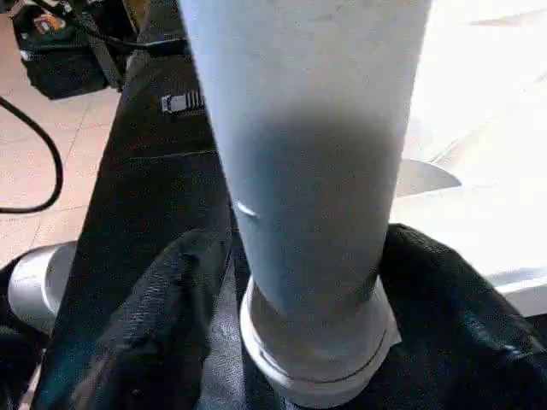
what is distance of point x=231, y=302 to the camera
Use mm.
191 mm
